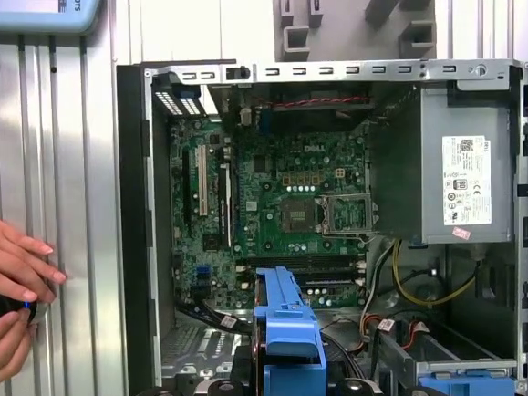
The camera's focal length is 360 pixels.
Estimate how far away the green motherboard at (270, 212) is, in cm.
44.4
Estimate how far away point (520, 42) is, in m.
0.469
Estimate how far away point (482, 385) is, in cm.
31.1
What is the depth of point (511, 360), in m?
0.313
